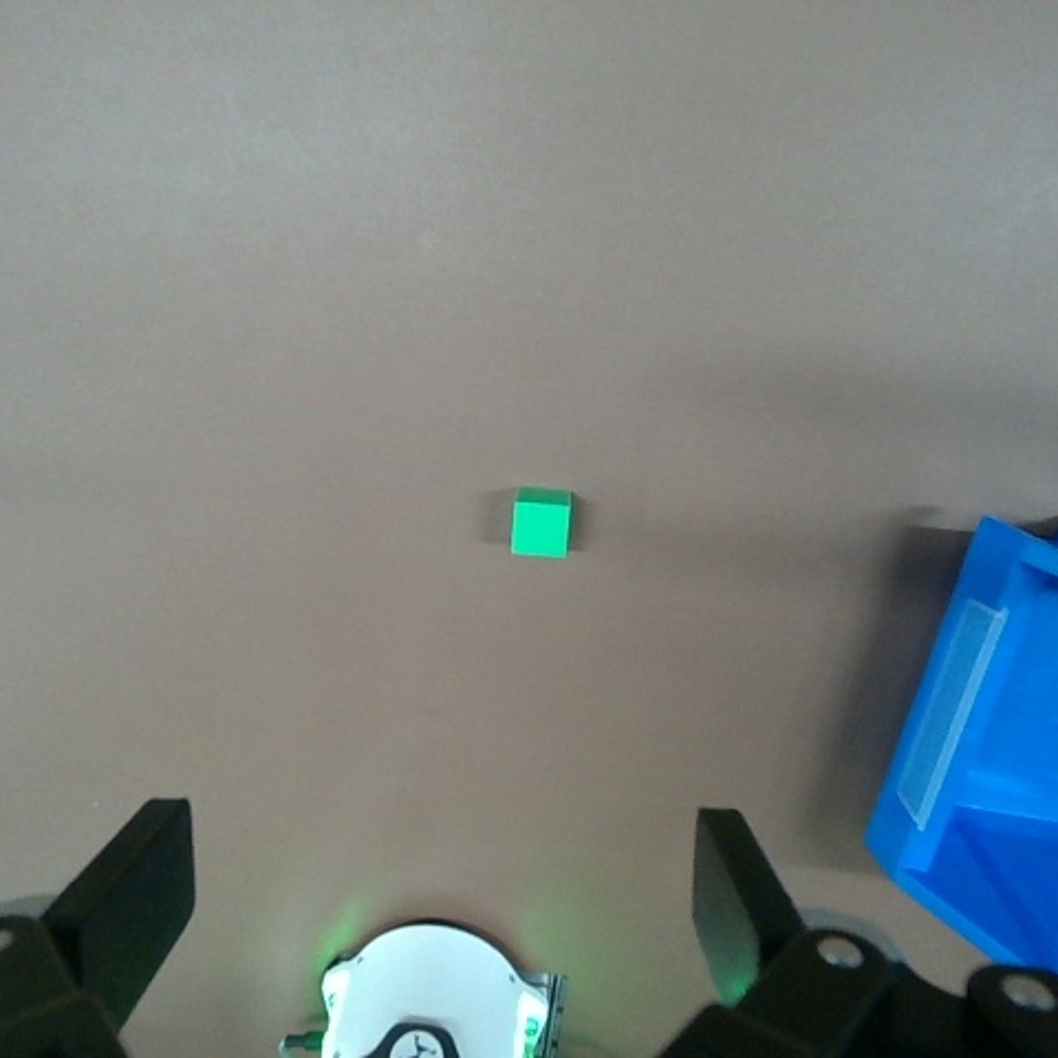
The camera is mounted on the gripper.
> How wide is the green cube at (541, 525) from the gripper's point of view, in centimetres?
roughly 3.6 centimetres
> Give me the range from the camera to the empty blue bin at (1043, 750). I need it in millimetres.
roughly 582 millimetres
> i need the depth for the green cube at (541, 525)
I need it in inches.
roughly 21.3 inches
